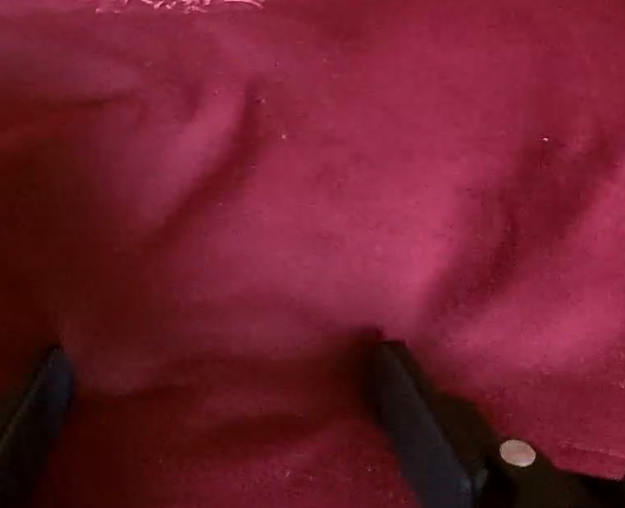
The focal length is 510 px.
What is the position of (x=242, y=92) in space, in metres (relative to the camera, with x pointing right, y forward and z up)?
(-0.020, 0.146, 0.050)

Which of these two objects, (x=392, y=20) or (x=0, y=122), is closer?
(x=0, y=122)

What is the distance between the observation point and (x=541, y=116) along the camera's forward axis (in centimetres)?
15.2

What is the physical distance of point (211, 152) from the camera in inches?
5.21

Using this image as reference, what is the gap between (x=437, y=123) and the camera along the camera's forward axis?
5.71 inches

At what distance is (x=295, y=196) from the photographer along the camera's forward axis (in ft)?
0.41

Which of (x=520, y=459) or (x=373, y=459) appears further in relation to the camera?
(x=373, y=459)

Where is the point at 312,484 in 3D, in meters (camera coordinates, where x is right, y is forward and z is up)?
(0.002, 0.092, -0.046)

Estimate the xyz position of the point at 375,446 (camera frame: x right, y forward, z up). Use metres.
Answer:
(0.014, 0.098, -0.040)

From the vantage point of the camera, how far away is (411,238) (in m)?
0.12

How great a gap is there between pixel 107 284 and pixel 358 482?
7.4cm

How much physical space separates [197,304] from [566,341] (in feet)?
0.30

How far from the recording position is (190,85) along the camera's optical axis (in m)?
0.15

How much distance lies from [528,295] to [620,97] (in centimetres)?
10.2

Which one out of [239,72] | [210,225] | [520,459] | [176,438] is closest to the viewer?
[520,459]

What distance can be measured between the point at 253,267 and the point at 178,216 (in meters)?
0.02

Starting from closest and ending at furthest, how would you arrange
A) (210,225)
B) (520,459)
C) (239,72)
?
(520,459), (210,225), (239,72)

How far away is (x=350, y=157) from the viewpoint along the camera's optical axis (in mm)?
134

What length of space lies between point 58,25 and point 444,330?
0.17 metres

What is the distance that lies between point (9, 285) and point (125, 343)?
0.04 m

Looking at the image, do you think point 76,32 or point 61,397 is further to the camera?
point 76,32

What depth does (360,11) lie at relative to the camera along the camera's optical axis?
174 mm

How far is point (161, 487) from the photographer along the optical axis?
0.09 meters
